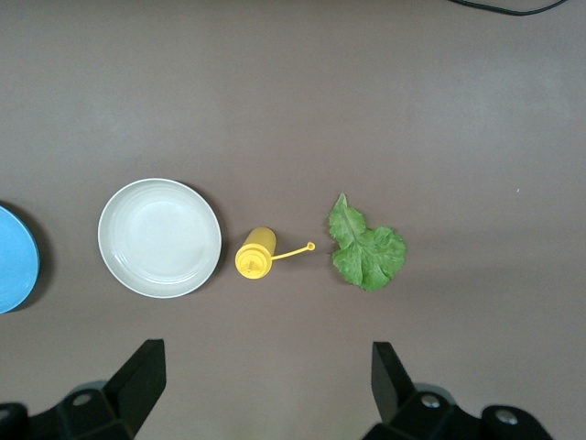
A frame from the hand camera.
### If the leaf and the yellow squeeze bottle at column 255, row 257 were accidentally swapped, on which side of the yellow squeeze bottle at column 255, row 257 would the leaf then be, left or right?
left

### If you nudge a selection box from the leaf to the yellow squeeze bottle at column 255, row 257 on this image using arrow keys, do you press right or left?
left

